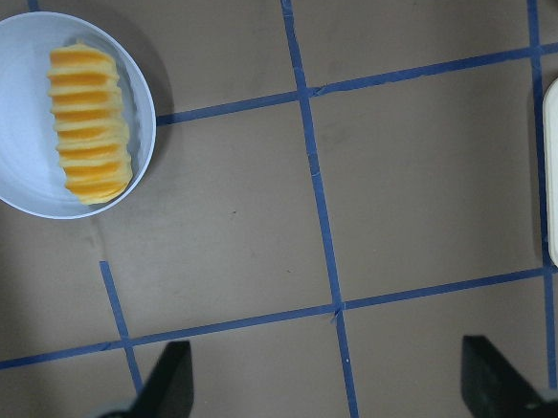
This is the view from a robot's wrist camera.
Question: Find the left/right offset of the plate at pixel <24, 174> relative to the tips of the gripper. I need it in centimetres. Round it.
Answer: 29 centimetres left

Question: What planar move lines the claw up with the bread, no forward motion, in centimetres? Round it.
Answer: 20 centimetres left, then 8 centimetres up

Question: camera to the bread distance pls
I need it in centimetres. Round it.
Answer: 42 centimetres

Question: Tool tip moves 13 centimetres along its heading. Still short of the plate at pixel <24, 174> afterwards? (Y/N)
Answer: Y

